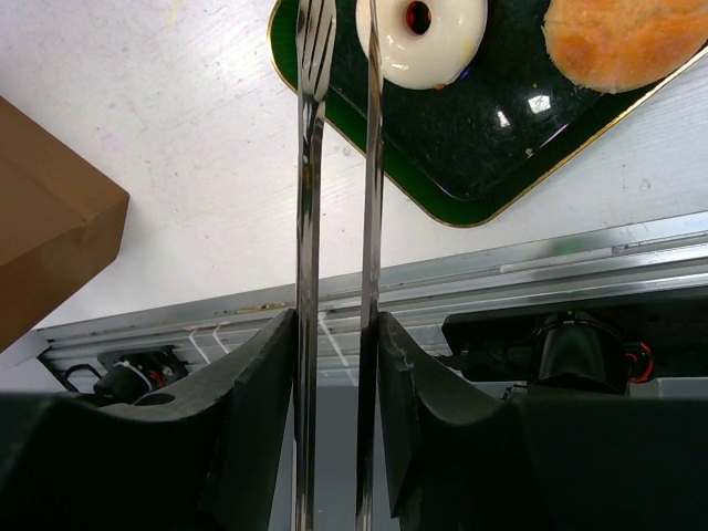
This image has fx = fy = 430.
how about point (396, 256), is it farther than 0.21 m from the camera
=> yes
Please tell me the depth of point (178, 198) as seen from the camera.
=> approx. 0.415 m
Tell me the distance between the camera and point (350, 110).
=> approx. 0.288 m
Give me the range from the camera to point (174, 40).
=> approx. 0.317 m
What's the camera's distance to point (502, 304)?
=> approx. 0.340 m
What's the distance to point (76, 18) from the camera position?
=> approx. 0.341 m
What's the distance to point (593, 45) from the camera position?
=> approx. 0.189 m
